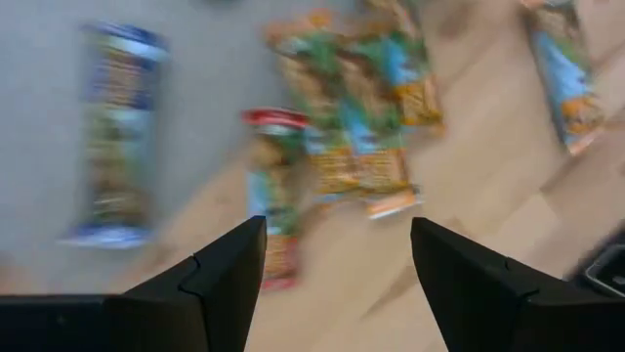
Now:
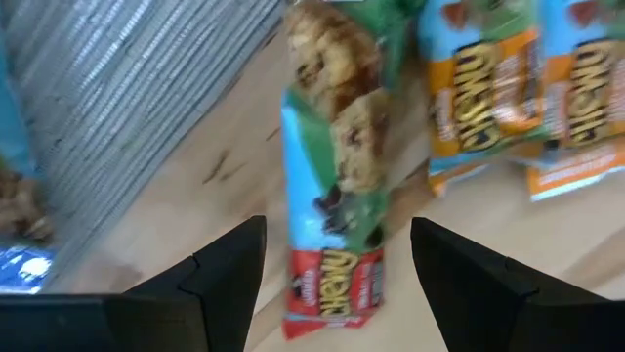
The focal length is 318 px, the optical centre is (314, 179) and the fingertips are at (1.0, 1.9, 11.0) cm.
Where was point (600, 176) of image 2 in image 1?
[400, 208]
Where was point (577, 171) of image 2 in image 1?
[389, 205]
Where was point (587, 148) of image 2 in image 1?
[390, 193]
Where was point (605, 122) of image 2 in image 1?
[389, 181]
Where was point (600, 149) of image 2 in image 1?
[396, 194]
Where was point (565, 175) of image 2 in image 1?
[384, 206]
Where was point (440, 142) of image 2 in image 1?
[316, 188]
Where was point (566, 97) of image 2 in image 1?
[368, 170]
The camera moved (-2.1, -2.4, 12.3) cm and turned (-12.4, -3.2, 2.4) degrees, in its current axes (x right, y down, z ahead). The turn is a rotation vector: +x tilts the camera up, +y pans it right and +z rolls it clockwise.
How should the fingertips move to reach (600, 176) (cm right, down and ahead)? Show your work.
In image 1: (400, 208)
Lens distortion: small
Without the rotation = (400, 208) rotated by (12.4, 3.2, -2.4) degrees = (420, 135)
Parallax in x = 420 - 600 = -180 px
Pixels from centre = 420 - 314 = 106 px
Depth = (focal length × move right - pixels from centre × move ahead) / parallax = (318 × (-2.1) - 106 × 12.3) / (-180) = (-667.8 - 1303.8) / (-180) = -1971.6 / (-180) = 11.0 cm
Right of the camera = (x - centre x) × depth / focal length = (600 - 314) × 11.0 / 318 = 9.9 cm
Down from the camera = (y - centre y) × depth / focal length = (176 - 179) × 11.0 / 318 = -0.1 cm
From the fingertips = (right, down, depth) - fingertips = (9.9, -0.1, 11.0) - (1.0, 1.9, 11.0) = (8.9, -2.0, 0.0) cm
Between the fingers? no
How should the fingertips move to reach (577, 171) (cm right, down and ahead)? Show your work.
In image 1: (389, 205)
Lens distortion: small
Without the rotation = (389, 205) rotated by (12.4, 3.2, -2.4) degrees = (408, 132)
Parallax in x = 408 - 577 = -169 px
Pixels from centre = 408 - 314 = 94 px
Depth = (focal length × move right - pixels from centre × move ahead) / parallax = (318 × (-2.1) - 94 × 12.3) / (-169) = (-667.8 - 1156.2) / (-169) = -1824 / (-169) = 10.8 cm
Right of the camera ≈ 9.1 cm
Down from the camera ≈ -0.3 cm
From the fingertips = (right, down, depth) - fingertips = (9.1, -0.3, 10.8) - (1.0, 1.9, 11.0) = (8.1, -2.2, -0.2) cm
Between the fingers? no
